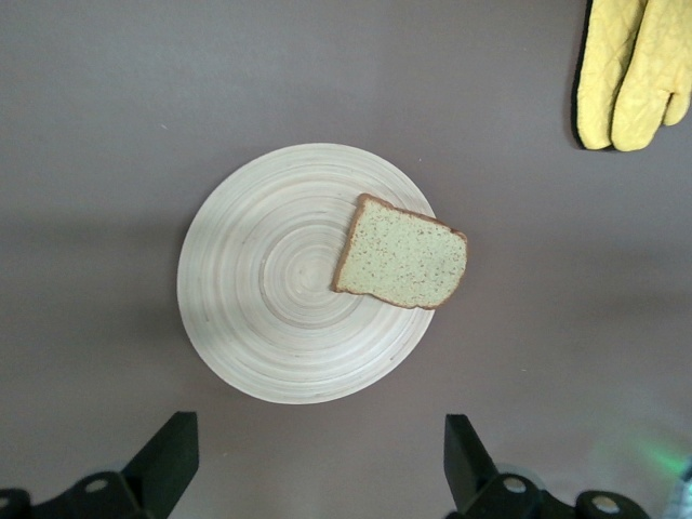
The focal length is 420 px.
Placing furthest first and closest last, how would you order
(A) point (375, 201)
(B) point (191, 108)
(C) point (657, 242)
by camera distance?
(C) point (657, 242)
(A) point (375, 201)
(B) point (191, 108)

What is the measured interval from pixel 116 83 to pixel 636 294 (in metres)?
0.799

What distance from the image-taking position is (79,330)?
426 millimetres

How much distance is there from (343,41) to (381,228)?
20.1cm

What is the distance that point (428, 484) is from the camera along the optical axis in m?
0.654

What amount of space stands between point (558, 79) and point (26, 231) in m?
0.628

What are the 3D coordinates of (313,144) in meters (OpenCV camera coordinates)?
(-0.036, -0.120, 0.419)

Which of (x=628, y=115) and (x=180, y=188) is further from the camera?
(x=628, y=115)

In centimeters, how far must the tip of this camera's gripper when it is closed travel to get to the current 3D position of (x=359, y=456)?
47.9

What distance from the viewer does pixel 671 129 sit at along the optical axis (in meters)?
0.628

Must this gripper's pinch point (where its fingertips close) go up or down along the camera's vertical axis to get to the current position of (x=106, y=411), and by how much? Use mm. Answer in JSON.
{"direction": "down", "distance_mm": 100}

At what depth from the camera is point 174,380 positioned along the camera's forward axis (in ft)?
1.559

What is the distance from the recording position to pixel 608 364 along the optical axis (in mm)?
725

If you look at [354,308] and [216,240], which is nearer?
[216,240]

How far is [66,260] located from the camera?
1.328ft

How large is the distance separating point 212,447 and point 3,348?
0.805 feet

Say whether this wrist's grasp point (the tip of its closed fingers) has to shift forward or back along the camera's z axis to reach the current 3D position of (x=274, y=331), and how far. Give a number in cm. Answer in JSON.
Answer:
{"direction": "forward", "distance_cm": 32.1}

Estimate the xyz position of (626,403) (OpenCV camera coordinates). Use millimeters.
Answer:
(518, 261, 776)

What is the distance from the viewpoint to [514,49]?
0.507m

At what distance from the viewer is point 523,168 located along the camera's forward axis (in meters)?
0.556

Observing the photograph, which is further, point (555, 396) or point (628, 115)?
point (555, 396)

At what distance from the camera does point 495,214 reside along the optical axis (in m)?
0.560

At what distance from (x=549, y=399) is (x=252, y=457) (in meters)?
0.488

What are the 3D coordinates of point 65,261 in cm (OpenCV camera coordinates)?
(-27.7, -0.3, 40.5)

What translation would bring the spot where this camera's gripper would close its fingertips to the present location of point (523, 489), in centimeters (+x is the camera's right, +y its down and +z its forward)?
(5.3, -0.7, -6.3)

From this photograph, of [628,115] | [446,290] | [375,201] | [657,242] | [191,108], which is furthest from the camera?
[657,242]

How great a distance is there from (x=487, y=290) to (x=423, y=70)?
0.301 m
